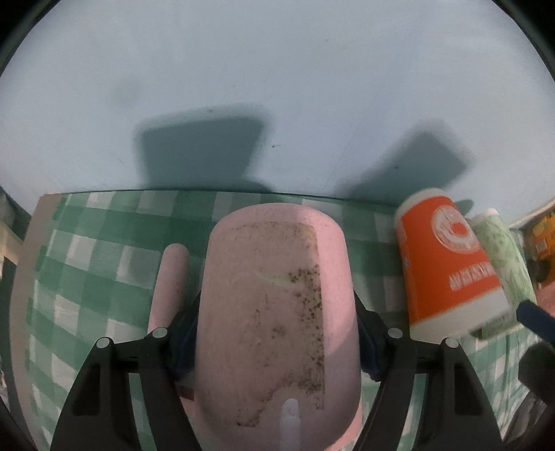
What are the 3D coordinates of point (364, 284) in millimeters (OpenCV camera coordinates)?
(73, 42, 163)

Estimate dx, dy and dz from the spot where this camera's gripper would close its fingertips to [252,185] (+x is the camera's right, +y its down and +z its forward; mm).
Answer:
(-22, -79, 59)

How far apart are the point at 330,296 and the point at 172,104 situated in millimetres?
144

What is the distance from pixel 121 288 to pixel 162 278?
57 millimetres

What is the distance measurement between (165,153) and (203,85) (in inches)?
2.80

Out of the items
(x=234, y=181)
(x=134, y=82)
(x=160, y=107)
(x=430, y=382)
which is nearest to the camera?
(x=430, y=382)

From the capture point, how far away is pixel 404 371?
48mm

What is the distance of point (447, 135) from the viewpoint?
0.394ft

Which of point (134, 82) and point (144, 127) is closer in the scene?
point (134, 82)

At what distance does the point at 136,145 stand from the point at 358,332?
0.19m

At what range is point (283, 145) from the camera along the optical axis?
0.15 metres

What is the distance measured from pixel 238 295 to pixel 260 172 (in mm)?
126

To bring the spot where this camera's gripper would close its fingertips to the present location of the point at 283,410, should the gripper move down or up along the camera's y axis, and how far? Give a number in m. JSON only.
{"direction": "down", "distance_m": 0.019}

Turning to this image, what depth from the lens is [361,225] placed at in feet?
0.62

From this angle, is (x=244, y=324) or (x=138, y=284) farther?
(x=138, y=284)

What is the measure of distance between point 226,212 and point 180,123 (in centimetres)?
8.3

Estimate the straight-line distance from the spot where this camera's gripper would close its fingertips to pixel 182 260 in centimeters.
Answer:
6.6

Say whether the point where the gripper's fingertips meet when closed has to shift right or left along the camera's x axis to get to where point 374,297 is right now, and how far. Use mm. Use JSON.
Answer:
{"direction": "right", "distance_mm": 82}

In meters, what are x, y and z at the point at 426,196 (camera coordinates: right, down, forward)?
(0.125, -0.031, 0.144)

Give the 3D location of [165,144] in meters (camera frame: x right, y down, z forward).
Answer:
(-0.086, -0.070, 0.140)

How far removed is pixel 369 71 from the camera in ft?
0.30

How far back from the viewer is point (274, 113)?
0.12 meters

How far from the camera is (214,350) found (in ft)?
0.21

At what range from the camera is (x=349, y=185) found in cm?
18.9

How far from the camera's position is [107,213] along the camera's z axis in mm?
162

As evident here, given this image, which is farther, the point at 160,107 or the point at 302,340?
the point at 160,107

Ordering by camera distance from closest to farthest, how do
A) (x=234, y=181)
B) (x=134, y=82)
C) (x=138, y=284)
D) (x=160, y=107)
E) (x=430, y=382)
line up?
1. (x=430, y=382)
2. (x=134, y=82)
3. (x=160, y=107)
4. (x=138, y=284)
5. (x=234, y=181)
